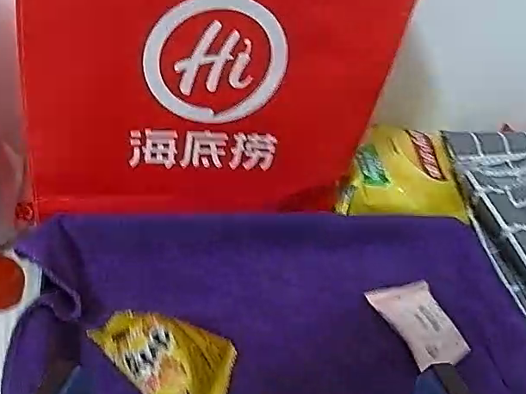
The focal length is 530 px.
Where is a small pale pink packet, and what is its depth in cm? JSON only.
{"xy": [408, 308], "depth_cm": 36.6}
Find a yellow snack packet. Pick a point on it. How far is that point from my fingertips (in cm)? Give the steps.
Where the fingertips would meet: pixel (251, 369), depth ≈ 13.1 cm
Yellow snack packet: pixel (174, 362), depth ≈ 27.0 cm
Ahead = object depth - fingertip depth = 27.0 - 13.1 = 13.9 cm
Right of the fingertips ≈ -4.1 cm
Down from the fingertips ≈ 3.4 cm
Distance = √(ahead² + right² + down²) = √(13.9² + (-4.1)² + 3.4²) = 14.9 cm
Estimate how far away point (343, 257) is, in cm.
40.4
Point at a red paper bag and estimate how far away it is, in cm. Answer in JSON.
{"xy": [217, 5], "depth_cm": 26.6}
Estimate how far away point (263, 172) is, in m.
0.358
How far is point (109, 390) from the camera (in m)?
0.294
